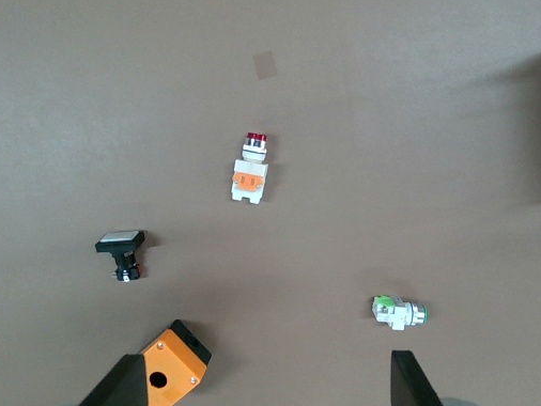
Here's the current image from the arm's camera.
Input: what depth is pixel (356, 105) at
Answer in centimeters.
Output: Maybe 49.7 centimeters.
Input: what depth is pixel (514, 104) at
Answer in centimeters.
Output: Maybe 48.0 centimeters.
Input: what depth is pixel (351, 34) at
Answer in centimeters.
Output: Maybe 48.4 centimeters.
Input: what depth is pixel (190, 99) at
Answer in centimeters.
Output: Maybe 51.3 centimeters.
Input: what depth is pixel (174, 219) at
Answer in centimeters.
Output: Maybe 53.9 centimeters.
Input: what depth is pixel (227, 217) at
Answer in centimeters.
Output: Maybe 53.3 centimeters.
